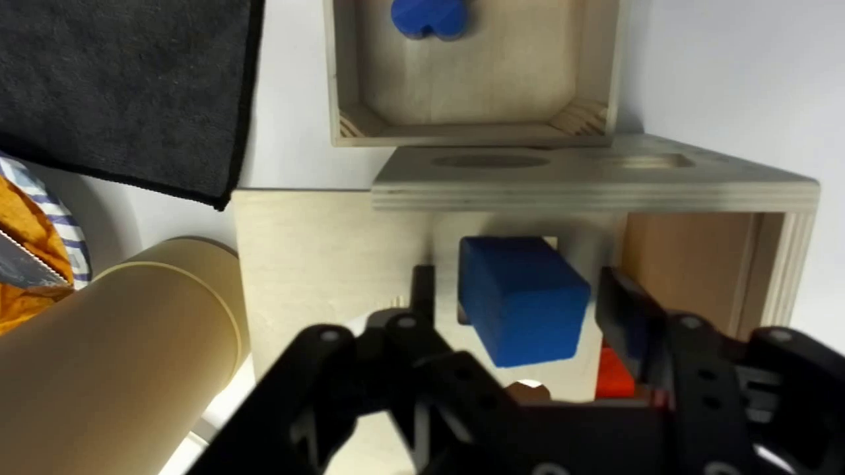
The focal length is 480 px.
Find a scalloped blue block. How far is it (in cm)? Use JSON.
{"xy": [441, 22], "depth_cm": 22.7}
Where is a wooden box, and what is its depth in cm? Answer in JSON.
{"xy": [515, 84], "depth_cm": 27.4}
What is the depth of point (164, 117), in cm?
28.7
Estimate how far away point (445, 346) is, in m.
0.113
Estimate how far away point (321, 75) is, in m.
0.278
